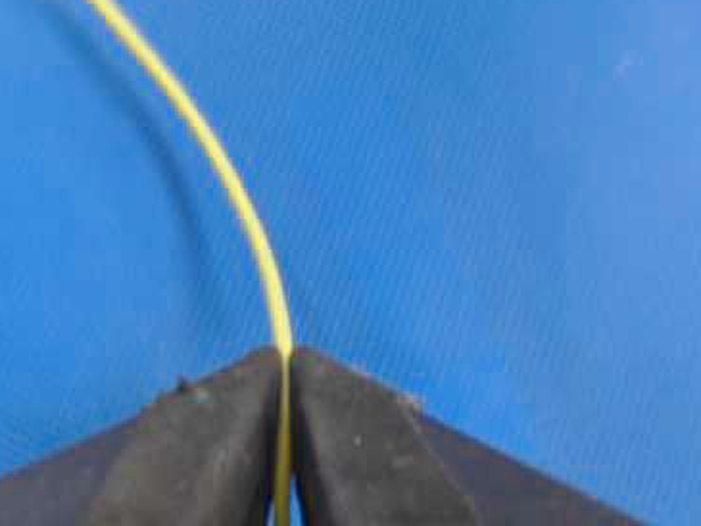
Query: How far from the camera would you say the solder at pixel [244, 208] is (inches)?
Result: 7.3 in.
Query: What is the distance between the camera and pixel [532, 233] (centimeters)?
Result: 19.7 cm.
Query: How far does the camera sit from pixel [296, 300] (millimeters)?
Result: 187 mm.
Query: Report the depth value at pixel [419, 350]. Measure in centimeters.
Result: 18.7 cm.
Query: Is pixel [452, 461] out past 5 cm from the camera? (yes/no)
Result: Yes.
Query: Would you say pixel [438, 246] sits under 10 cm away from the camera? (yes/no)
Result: No.
